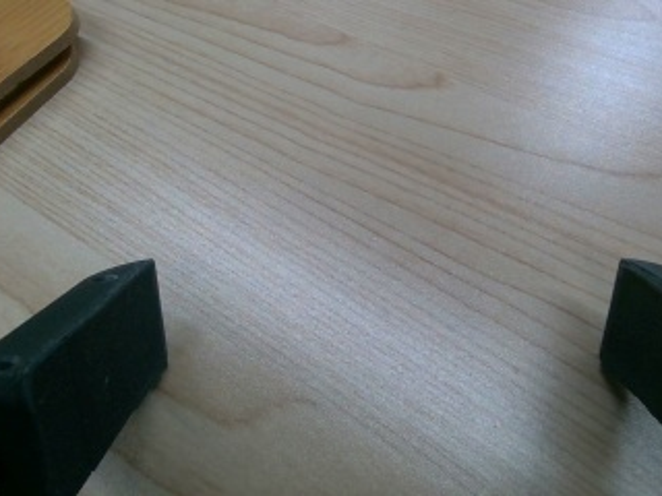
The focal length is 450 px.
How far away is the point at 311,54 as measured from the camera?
13.7 centimetres

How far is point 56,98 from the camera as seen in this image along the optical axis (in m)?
0.132

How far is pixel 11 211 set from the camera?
0.114 m

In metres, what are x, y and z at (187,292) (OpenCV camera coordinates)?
(-0.033, 0.010, 0.103)

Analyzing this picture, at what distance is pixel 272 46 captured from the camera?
0.457 feet

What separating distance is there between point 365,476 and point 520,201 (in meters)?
0.074

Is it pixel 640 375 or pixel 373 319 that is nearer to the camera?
pixel 640 375

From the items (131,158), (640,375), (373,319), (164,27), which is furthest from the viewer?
(164,27)

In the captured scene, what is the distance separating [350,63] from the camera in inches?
5.32

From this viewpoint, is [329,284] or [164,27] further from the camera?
[164,27]

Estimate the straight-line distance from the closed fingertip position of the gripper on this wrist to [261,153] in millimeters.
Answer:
45

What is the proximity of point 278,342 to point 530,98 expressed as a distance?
9.8cm

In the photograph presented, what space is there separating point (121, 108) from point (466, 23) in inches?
4.29

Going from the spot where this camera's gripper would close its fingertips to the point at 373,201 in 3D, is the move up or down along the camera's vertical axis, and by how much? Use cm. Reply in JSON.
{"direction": "up", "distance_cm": 1.8}

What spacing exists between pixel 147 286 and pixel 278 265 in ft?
0.110

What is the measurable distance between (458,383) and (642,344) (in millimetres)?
34

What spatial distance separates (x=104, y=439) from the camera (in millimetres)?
67

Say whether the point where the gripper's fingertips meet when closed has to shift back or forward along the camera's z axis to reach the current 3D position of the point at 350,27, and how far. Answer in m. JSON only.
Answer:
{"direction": "forward", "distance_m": 0.030}

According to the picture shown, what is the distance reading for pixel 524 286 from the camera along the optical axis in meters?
0.101

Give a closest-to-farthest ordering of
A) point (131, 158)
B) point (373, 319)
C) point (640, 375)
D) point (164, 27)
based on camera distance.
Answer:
point (640, 375), point (373, 319), point (131, 158), point (164, 27)

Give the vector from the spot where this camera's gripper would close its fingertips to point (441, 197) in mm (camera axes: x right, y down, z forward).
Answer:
(16, -19, 0)

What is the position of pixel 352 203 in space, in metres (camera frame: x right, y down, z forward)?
(0.006, -0.011, 0.112)

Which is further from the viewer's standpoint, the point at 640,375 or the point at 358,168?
the point at 358,168

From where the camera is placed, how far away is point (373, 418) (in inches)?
3.53

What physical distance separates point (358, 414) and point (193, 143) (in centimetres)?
8.2

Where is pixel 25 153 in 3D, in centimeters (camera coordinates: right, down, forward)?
(-8.2, -2.5, 12.3)

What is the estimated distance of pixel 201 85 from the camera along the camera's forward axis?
0.133m
